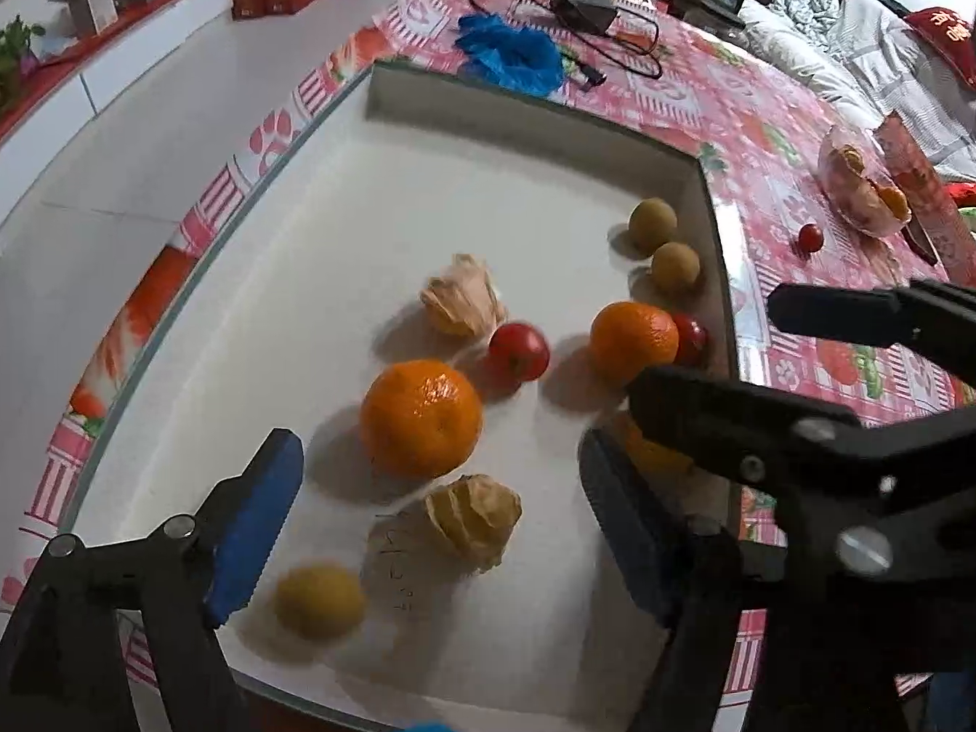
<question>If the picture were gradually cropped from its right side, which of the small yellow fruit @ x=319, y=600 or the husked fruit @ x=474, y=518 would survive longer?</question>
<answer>the small yellow fruit</answer>
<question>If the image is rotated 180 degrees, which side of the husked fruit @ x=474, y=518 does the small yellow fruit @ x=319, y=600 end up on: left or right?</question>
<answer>right</answer>
